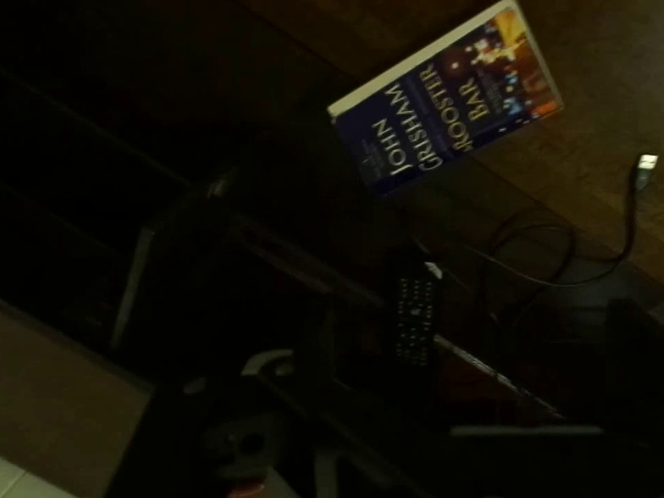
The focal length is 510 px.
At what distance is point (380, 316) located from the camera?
65.0 centimetres

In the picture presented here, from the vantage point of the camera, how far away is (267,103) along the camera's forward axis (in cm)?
54.2

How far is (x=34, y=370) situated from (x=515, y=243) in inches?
18.73

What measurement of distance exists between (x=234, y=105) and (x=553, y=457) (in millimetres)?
526

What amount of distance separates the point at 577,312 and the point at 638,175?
0.173 meters

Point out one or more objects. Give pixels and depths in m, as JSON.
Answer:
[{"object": "black remote control", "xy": [416, 319], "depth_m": 0.607}]

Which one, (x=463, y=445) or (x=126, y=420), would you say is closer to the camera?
(x=463, y=445)

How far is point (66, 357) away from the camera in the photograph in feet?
1.450

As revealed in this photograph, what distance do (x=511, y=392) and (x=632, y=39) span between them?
0.437m

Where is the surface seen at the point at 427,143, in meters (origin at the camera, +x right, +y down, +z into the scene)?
(0.088, -0.098, 0.464)

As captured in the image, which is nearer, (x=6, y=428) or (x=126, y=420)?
(x=126, y=420)

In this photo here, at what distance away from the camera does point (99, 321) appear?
469 mm

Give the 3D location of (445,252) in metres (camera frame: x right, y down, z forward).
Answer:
(0.131, 0.004, 0.571)

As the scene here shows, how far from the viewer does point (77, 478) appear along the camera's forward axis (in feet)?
1.870

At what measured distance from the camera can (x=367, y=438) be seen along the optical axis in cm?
8.5

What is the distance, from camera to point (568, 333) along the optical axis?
576 mm

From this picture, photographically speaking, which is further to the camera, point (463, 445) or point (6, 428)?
point (6, 428)

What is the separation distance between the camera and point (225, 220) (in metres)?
0.627
